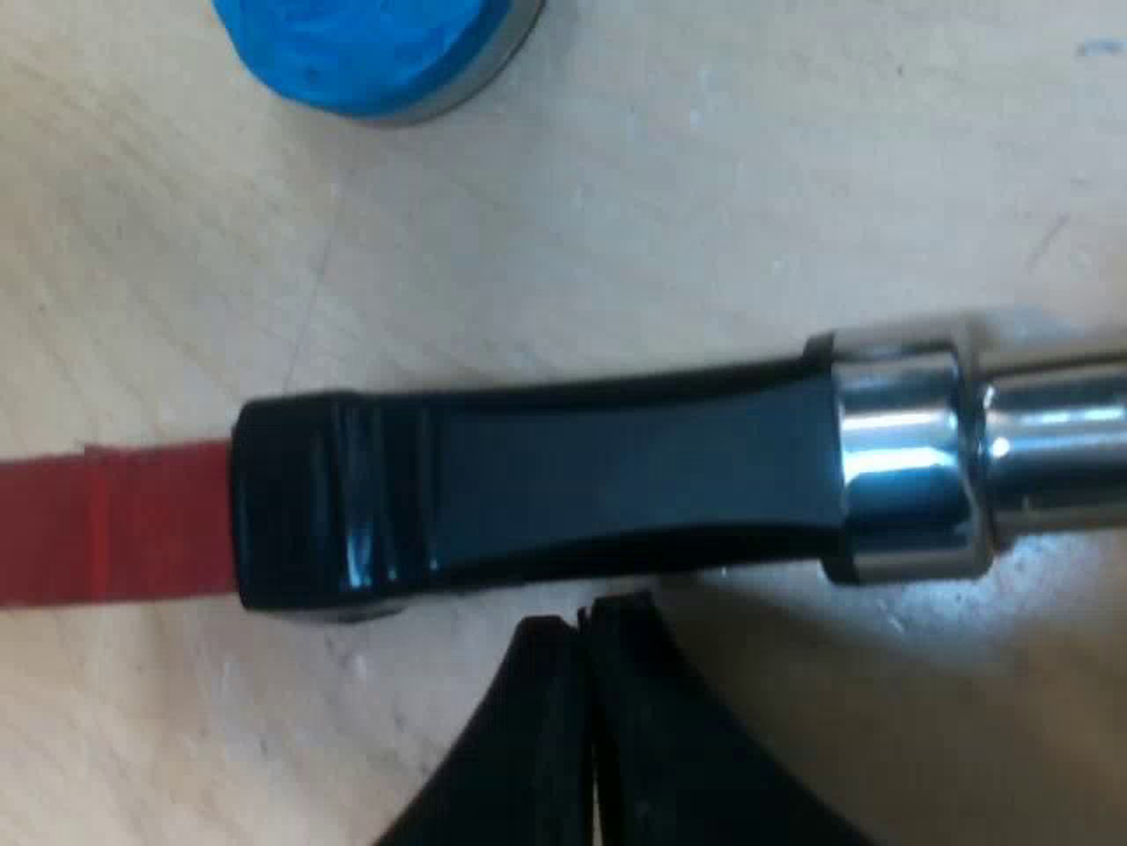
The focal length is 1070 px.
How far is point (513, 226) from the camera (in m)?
0.143
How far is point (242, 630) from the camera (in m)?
0.162
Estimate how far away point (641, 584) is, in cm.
13.4
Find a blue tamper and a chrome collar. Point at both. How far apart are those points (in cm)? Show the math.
Blue tamper: pixel (370, 44), depth: about 13.7 cm
Chrome collar: pixel (898, 459), depth: about 9.8 cm
Difference in the image plane: about 7.6 cm
Depth difference = 13.7 - 9.8 = 3.9 cm
Total distance = sqrt(difference in the image plane^2 + depth difference^2) = sqrt(7.6^2 + 3.9^2) = 8.5 cm
